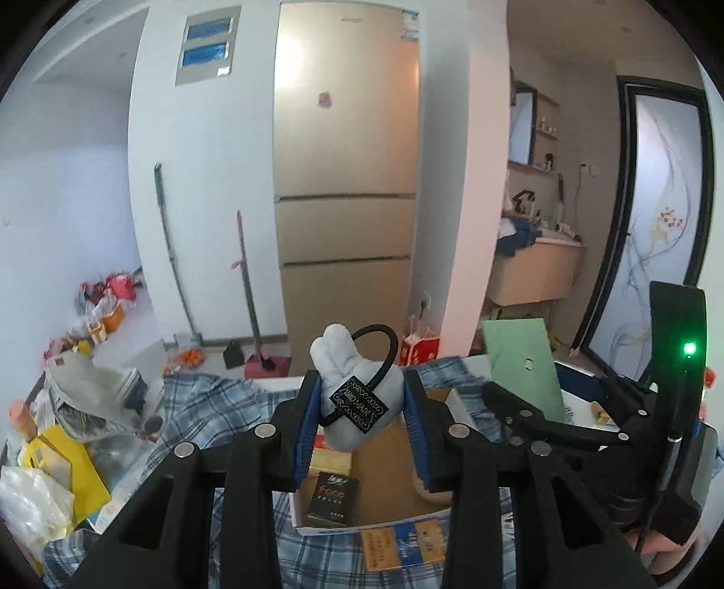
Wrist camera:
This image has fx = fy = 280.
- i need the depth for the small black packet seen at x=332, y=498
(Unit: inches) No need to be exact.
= 10
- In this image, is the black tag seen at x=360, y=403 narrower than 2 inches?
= Yep.
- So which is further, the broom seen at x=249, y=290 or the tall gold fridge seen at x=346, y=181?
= broom
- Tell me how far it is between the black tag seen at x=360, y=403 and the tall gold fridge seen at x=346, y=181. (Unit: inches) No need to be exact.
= 37
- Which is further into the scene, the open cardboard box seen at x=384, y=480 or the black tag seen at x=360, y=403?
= open cardboard box
